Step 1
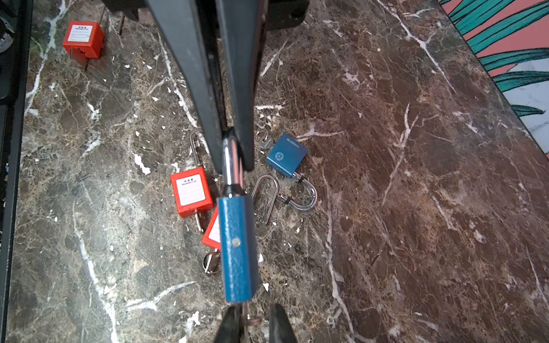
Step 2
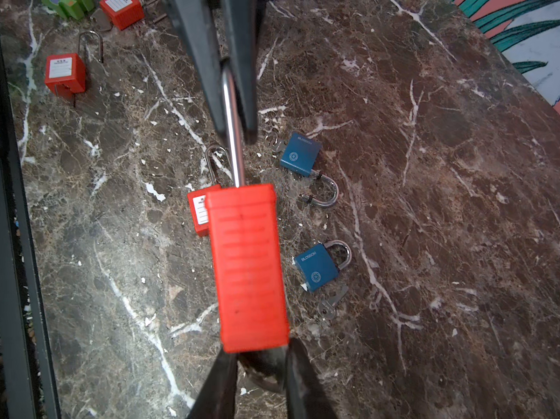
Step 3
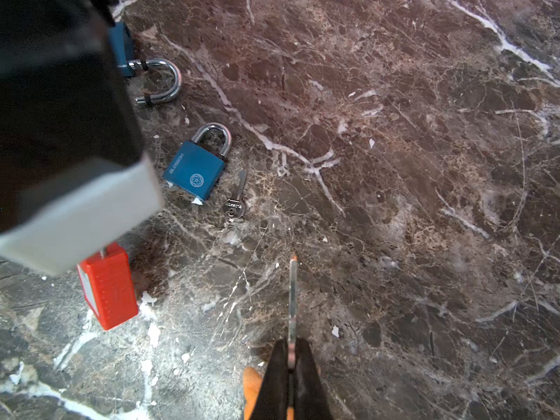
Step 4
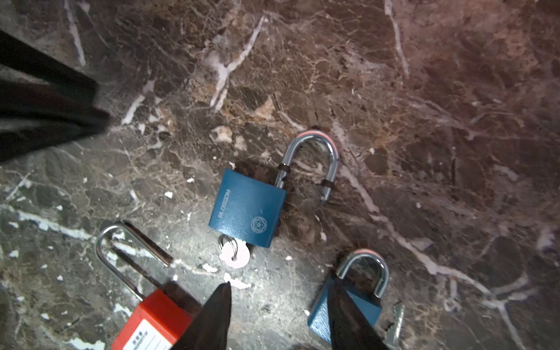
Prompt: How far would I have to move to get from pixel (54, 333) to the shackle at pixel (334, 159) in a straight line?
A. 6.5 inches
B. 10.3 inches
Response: B. 10.3 inches

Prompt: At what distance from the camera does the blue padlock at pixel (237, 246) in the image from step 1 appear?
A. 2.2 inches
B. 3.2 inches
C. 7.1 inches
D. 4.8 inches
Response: B. 3.2 inches

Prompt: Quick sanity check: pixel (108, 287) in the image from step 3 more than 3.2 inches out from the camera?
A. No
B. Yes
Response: B. Yes

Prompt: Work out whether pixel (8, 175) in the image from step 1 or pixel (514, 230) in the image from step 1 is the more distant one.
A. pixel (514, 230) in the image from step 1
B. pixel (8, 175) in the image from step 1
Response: A. pixel (514, 230) in the image from step 1

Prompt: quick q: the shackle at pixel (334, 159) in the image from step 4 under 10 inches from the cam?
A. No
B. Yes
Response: B. Yes

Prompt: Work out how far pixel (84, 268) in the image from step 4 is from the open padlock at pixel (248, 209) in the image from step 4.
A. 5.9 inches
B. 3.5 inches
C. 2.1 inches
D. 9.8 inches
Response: A. 5.9 inches

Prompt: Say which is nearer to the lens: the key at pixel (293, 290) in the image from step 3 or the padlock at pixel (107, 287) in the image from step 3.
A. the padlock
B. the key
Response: A. the padlock

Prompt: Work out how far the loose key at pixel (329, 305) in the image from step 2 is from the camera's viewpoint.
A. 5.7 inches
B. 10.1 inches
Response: B. 10.1 inches

